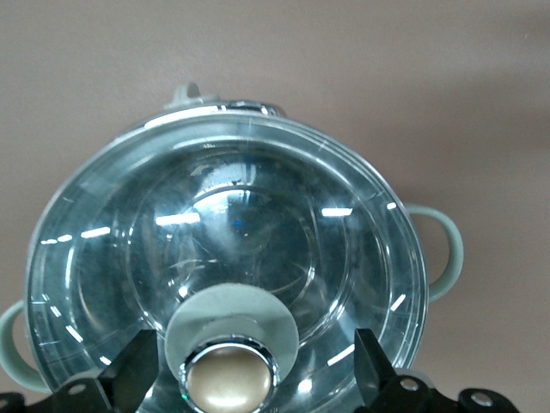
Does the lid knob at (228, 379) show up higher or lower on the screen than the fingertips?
lower
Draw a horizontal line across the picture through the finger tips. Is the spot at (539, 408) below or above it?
below
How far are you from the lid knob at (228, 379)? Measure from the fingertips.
about 2.7 centimetres
